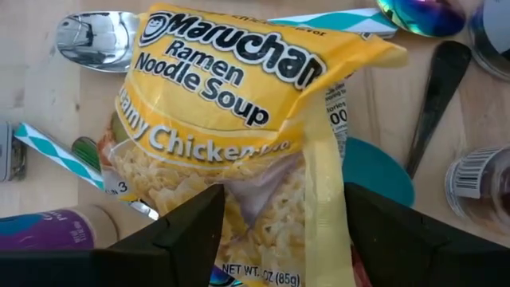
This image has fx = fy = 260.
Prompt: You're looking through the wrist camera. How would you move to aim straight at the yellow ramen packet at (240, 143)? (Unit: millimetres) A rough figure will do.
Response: Move the gripper 16 mm left and 23 mm up.

